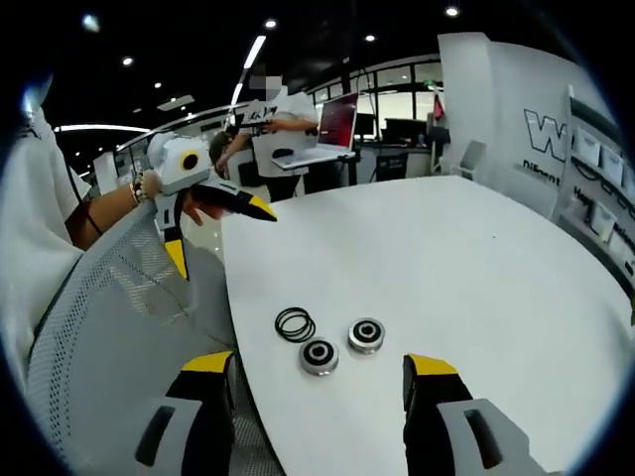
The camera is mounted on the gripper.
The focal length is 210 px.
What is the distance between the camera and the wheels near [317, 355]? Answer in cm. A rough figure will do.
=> approximately 20cm
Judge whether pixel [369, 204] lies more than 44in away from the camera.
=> no
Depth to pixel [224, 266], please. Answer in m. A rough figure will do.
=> approximately 0.36m
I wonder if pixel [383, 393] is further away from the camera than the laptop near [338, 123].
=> no
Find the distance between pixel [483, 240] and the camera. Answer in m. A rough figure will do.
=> approximately 0.38m
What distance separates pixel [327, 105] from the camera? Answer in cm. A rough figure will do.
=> approximately 78cm
